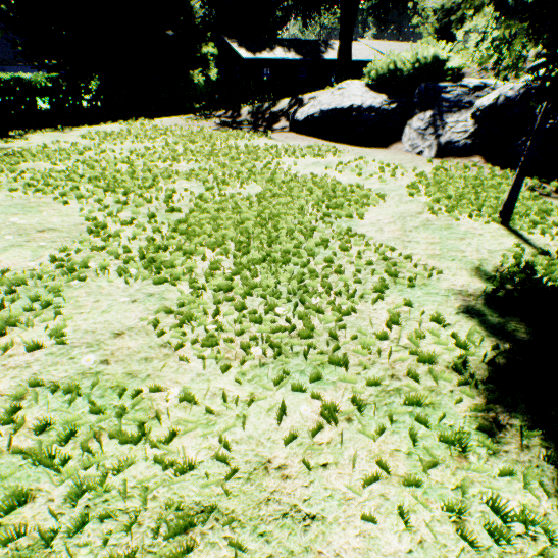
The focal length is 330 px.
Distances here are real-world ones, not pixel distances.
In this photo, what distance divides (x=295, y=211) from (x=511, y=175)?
4463mm

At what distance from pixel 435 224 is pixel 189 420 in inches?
149

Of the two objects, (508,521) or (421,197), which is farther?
(421,197)

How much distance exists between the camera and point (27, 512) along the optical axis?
1.44m

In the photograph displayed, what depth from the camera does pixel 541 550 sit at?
1262 millimetres

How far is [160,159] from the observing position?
745 cm

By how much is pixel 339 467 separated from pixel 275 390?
0.57 metres

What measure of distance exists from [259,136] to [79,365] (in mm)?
8991

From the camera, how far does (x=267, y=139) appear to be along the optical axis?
31.5 ft

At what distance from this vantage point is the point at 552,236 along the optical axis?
3.80 m

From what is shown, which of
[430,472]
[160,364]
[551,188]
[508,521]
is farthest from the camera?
[551,188]

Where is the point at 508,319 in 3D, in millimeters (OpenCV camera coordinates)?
(1861, 335, 2546)

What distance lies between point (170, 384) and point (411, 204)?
4.25 metres

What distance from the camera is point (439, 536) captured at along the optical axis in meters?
1.34

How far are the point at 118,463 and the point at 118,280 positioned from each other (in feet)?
6.38

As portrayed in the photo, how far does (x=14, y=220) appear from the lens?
4.18 m

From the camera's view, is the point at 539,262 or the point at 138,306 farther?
the point at 539,262

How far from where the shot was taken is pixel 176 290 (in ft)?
9.92

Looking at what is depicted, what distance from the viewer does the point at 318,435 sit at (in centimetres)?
176

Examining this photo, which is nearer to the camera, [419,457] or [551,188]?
[419,457]

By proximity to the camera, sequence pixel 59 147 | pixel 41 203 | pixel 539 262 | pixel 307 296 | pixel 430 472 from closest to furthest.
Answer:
pixel 430 472 → pixel 307 296 → pixel 539 262 → pixel 41 203 → pixel 59 147

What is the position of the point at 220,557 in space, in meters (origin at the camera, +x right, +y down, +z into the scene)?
(-0.23, 1.13, 1.29)

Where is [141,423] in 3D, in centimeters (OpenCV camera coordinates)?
(-75, 80, 180)
